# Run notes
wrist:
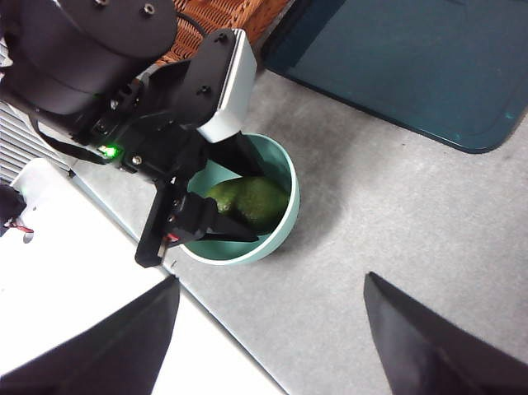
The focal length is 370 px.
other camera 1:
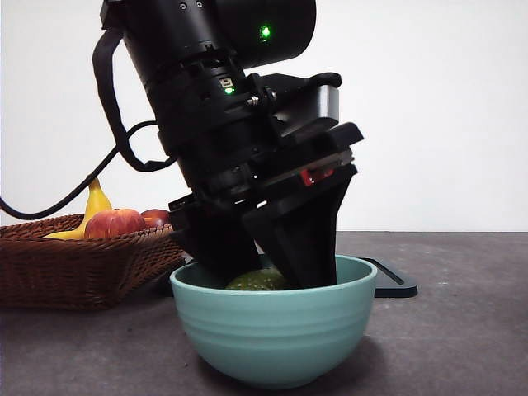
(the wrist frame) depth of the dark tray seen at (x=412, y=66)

350 mm.

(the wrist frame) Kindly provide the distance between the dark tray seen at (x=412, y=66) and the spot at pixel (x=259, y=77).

About 162 mm apart.

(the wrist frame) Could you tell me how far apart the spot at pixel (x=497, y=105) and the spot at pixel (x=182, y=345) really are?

About 343 mm apart.

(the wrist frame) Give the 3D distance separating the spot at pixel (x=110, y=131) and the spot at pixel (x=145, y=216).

About 210 mm apart.

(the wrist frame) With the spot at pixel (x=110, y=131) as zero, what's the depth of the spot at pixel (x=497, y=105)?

90 mm more distance.

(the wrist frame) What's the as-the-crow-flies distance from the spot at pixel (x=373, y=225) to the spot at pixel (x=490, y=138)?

Around 115 mm, point to point.

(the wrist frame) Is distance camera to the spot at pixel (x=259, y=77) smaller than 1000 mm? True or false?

true

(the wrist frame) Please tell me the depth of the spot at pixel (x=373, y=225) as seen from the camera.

Somewhere near 316 mm.

